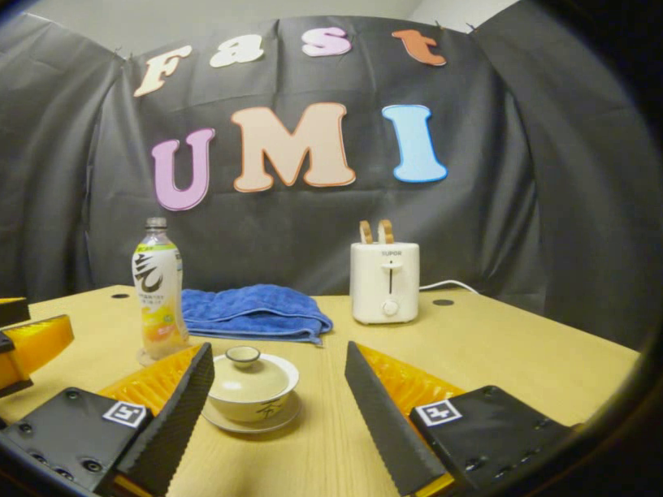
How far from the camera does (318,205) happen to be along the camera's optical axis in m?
0.76

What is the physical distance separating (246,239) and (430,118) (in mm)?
743

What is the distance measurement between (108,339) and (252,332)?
0.25 m

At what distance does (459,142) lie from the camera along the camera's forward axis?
682mm

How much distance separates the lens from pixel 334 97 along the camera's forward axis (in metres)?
0.75

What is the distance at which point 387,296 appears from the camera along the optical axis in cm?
45.4

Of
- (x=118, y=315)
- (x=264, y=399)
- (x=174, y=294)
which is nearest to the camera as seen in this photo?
(x=264, y=399)

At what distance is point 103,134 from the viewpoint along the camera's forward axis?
0.73m

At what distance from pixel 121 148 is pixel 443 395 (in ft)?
4.06

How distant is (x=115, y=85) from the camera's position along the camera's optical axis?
72.5 centimetres

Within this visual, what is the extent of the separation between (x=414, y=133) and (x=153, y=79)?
3.882ft

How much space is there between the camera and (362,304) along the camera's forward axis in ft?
1.54

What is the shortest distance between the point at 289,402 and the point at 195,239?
730 mm

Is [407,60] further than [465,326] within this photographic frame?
Yes

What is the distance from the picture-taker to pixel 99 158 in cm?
73.0

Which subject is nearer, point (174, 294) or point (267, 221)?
point (174, 294)

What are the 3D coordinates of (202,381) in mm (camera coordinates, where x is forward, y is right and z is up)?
(106, -62, -79)

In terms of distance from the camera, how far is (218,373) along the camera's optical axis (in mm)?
168

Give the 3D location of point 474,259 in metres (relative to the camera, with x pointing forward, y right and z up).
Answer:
(0.684, 0.421, -0.038)

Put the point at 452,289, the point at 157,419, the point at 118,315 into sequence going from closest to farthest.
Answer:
the point at 157,419
the point at 118,315
the point at 452,289

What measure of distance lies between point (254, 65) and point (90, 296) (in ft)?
3.63

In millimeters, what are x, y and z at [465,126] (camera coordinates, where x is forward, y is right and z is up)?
(674, 450, 430)

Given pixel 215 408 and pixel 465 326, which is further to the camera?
pixel 465 326
